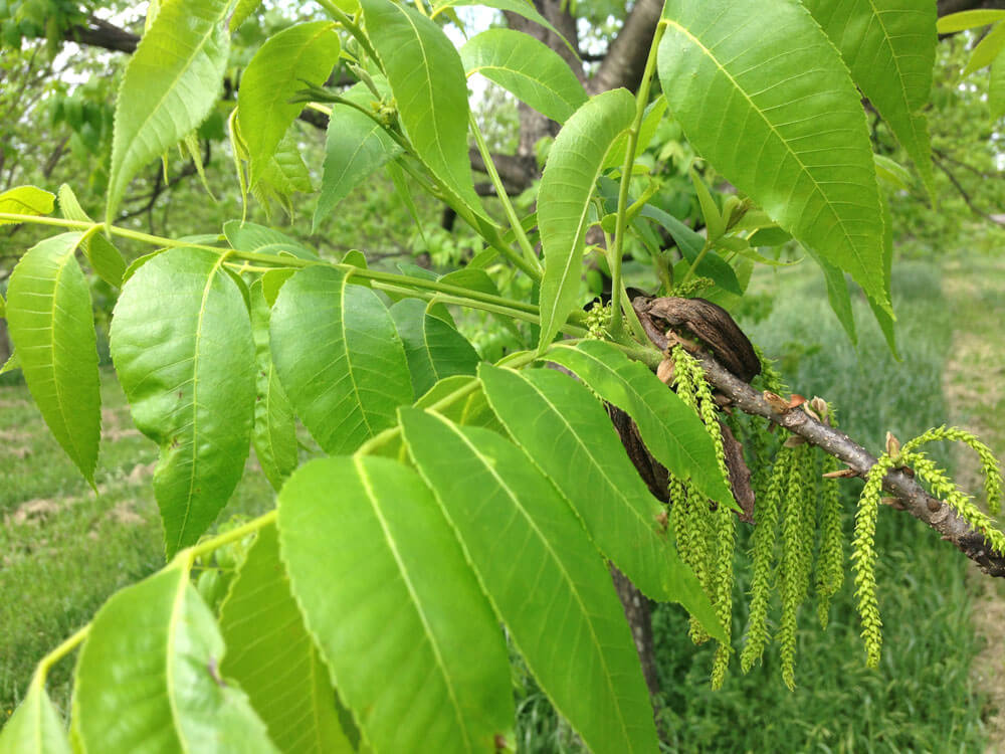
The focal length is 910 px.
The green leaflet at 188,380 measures 0.037 metres across.
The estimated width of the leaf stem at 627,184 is 0.003 metres.
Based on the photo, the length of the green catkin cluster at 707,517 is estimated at 0.100 metres.
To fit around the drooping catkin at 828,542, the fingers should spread 0.007 metres.
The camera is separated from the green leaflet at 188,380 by 0.262 metres.
